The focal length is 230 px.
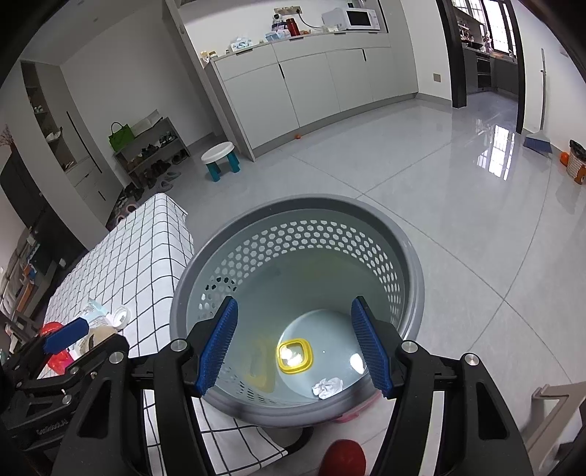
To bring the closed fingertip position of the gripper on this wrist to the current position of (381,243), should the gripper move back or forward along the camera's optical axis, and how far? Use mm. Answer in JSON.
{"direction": "forward", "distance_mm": 108}

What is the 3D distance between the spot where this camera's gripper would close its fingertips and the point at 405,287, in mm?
106

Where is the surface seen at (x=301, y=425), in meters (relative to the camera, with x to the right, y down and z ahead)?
(0.006, 0.123, 0.122)

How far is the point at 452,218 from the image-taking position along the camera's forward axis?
2.441 ft

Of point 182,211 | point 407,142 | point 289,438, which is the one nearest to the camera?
point 289,438

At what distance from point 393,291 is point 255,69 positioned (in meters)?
1.578

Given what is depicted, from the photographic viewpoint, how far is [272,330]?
1.373 feet

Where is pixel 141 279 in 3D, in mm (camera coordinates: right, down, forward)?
(-257, 50, 316)

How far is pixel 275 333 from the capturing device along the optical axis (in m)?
0.425

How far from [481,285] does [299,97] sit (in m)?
1.617

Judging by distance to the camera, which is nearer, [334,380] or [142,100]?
[334,380]

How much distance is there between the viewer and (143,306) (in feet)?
0.895

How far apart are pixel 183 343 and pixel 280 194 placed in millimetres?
1143

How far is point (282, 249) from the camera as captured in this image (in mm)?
345

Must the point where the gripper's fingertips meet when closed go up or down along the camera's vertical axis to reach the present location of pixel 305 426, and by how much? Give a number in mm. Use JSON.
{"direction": "down", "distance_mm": 88}

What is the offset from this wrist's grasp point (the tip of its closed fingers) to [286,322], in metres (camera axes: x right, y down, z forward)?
(-0.015, 0.110, 0.316)

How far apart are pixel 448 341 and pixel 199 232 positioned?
1233mm

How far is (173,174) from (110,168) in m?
1.192

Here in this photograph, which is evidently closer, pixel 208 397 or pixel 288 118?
pixel 208 397

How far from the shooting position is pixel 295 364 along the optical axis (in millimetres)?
385

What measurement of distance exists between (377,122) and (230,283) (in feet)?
5.832

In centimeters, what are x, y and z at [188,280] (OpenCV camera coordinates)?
(-12.8, 3.7, 25.1)

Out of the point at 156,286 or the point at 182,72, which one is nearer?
the point at 156,286

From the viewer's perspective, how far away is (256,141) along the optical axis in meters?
1.483

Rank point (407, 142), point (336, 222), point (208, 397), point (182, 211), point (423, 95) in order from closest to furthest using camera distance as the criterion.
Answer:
1. point (208, 397)
2. point (336, 222)
3. point (182, 211)
4. point (407, 142)
5. point (423, 95)

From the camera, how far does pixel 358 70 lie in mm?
1411

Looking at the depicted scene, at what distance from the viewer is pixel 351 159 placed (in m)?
1.221
